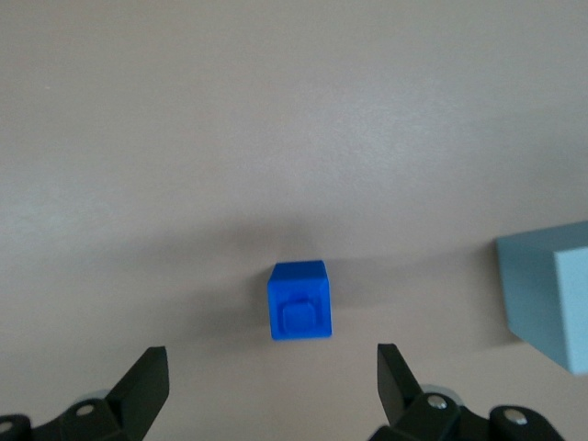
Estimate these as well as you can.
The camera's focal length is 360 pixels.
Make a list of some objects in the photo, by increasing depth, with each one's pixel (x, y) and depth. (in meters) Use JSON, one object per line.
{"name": "blue plastic block", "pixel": [544, 273], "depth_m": 0.261}
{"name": "blue plastic block", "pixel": [299, 292], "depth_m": 0.265}

